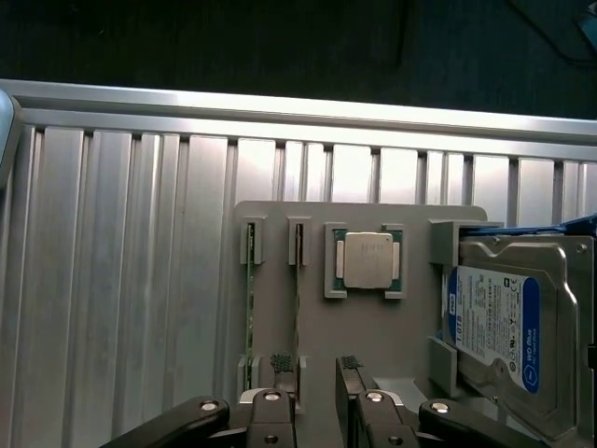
Depth of the grey holder at (317, 322) from the viewer? Use cm. Answer: Somewhere near 29.4cm.
Assess if the hard drive at (508, 326) is at a larger distance from the camera than the ribbed metal table at (121, 279). (yes/no) Answer: No
How far is the silver processor chip at (366, 261) from me, looking through this camera? Use cm. Answer: Around 28.3cm.
For this photo, is point (165, 170) or point (144, 41) closer to the camera? Answer: Pretty sure it's point (165, 170).
Which is nearer in depth, point (135, 105) or point (485, 95)? Answer: Point (135, 105) is closest.
Estimate how far from the lens point (305, 112) is. Use cm. Answer: About 30.6cm.
Please tell me the depth of point (539, 132) as seen from the camera. Use cm. Answer: The depth is 31.3cm.
Is the separation between point (65, 344) and the camera under 20cm? (yes/no) Answer: No
